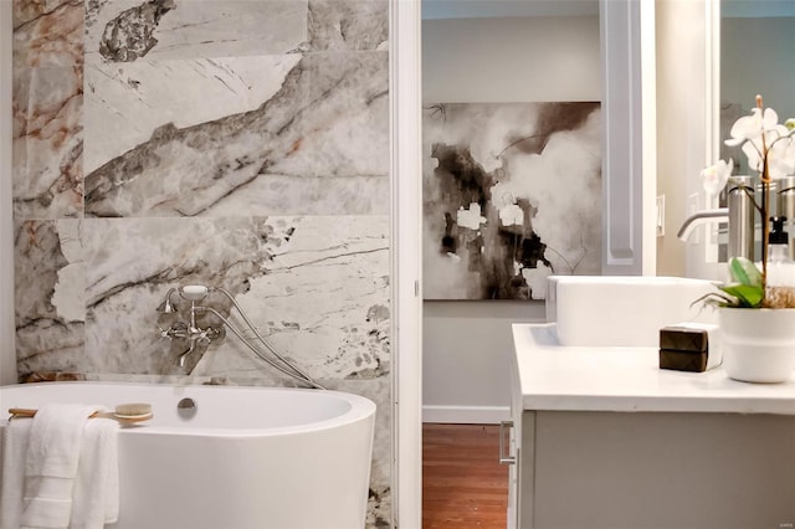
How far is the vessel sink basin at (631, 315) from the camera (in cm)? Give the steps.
Edge pixels: (546, 311), (716, 312)
Real size ≈ 29.8 cm
Size in pixels = sqrt((716 - 546)^2 + (312 - 311)^2) = 170 px
Focal length ≈ 650 px
Depth = focal length * real size / size in pixels = 650 * 29.8 / 170 = 113.9 cm
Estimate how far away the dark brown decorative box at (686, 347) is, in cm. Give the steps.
Edge pixels: (659, 347), (721, 348)
Real size ≈ 8.5 cm
Size in pixels = sqrt((721 - 659)^2 + (348 - 347)^2) = 62 px
Depth = focal length * real size / size in pixels = 650 * 8.5 / 62 = 89.1 cm
